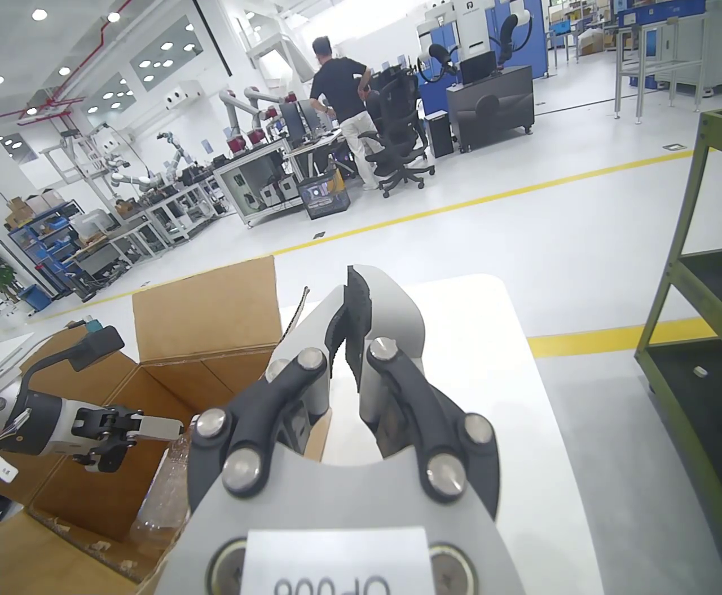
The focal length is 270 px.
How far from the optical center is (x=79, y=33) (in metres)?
3.399

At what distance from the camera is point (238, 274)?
1.195 feet

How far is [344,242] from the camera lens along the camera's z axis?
7.709 ft

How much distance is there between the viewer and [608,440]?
2.298 ft

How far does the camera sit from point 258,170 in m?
3.492

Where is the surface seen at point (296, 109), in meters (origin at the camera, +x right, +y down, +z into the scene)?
(-0.621, -1.975, 2.917)

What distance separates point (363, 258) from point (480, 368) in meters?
1.674

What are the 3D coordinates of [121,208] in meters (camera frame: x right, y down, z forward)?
(-3.961, -1.370, 4.465)

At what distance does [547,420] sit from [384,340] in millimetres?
343

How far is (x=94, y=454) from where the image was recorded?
252 mm

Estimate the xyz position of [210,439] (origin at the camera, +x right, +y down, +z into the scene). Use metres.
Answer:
(-0.034, 0.036, 0.064)

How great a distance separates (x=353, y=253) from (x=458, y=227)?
2.628 ft

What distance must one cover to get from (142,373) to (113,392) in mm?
48

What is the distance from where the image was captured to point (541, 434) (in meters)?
0.300

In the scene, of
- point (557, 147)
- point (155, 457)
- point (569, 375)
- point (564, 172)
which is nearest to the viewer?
point (155, 457)

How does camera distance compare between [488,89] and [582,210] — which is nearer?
[582,210]

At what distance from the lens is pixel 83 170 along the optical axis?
457.4 centimetres

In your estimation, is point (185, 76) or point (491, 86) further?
point (185, 76)

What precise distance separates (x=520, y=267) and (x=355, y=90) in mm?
2439

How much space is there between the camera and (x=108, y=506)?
0.362 m

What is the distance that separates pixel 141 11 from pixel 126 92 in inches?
69.98

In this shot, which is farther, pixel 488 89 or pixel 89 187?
pixel 89 187

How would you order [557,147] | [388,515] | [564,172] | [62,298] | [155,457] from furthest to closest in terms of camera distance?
1. [62,298]
2. [557,147]
3. [564,172]
4. [155,457]
5. [388,515]
